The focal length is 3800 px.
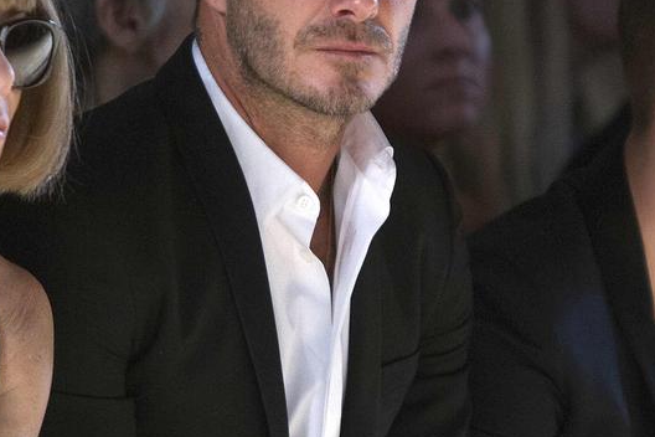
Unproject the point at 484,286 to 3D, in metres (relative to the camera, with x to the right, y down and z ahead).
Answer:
(0.19, 0.08, 4.59)

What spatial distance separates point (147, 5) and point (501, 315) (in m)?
1.12

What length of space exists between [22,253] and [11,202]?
81mm

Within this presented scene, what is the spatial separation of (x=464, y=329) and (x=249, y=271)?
0.53 meters

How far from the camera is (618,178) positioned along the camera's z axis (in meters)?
4.72

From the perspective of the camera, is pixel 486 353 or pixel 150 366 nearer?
pixel 150 366

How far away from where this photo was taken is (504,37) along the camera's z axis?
22.0 ft

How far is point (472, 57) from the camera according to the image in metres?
6.27

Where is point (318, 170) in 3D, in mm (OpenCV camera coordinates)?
(-10, -52, 4141)

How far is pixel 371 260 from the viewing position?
4.14m

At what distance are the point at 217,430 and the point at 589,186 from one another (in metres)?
1.00

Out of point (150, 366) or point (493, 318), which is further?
point (493, 318)

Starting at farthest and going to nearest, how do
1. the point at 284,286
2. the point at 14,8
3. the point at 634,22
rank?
the point at 634,22
the point at 284,286
the point at 14,8

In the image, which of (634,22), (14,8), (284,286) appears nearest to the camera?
(14,8)

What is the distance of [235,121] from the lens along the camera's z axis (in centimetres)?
404

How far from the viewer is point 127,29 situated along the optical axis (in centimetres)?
547

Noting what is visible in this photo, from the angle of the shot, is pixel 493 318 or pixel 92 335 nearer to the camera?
pixel 92 335

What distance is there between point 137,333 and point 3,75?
506 mm

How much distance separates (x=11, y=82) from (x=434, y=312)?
3.25 feet

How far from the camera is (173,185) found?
3.94 meters

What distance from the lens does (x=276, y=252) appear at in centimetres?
403

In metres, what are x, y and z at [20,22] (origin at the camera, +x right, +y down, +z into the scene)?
(-0.27, -0.17, 3.41)

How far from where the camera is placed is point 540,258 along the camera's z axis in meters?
4.60
